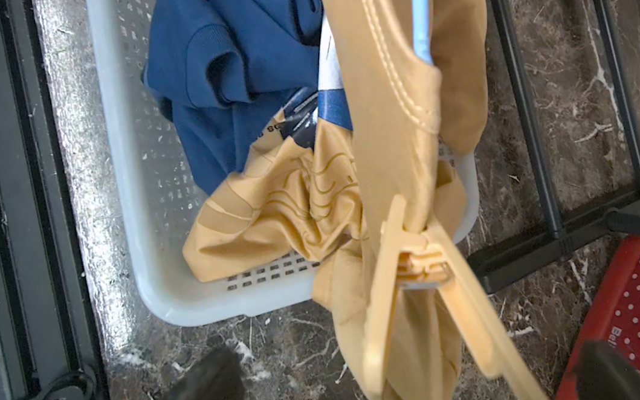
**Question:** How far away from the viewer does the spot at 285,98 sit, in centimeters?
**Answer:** 31.3 centimeters

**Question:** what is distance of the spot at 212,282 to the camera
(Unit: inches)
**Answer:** 13.6 inches

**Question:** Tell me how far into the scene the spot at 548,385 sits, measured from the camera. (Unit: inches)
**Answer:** 19.2 inches

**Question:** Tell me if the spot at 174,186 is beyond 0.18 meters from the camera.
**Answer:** yes

